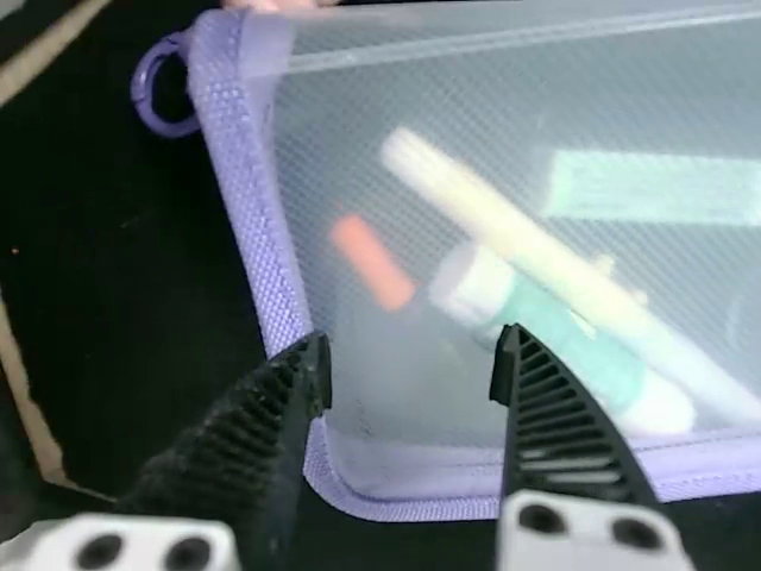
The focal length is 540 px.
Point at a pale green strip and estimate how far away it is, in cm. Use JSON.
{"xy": [654, 187], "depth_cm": 14.3}
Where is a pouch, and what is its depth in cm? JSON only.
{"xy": [357, 155], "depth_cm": 13.5}
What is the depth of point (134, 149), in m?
0.134
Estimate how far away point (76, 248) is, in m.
0.141
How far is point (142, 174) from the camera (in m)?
0.136
